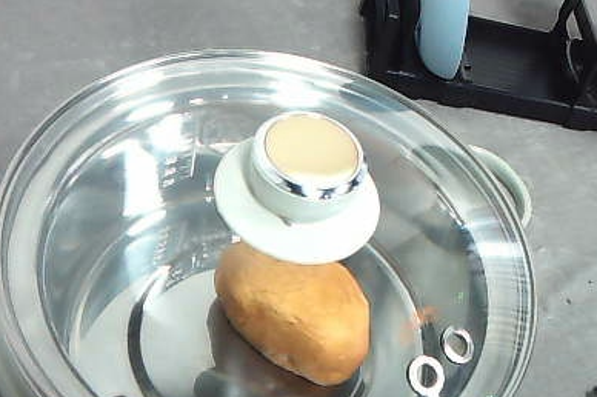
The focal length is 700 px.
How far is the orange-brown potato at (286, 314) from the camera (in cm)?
37.1
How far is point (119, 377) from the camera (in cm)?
36.0
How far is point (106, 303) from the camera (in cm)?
37.3
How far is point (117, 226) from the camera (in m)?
0.367
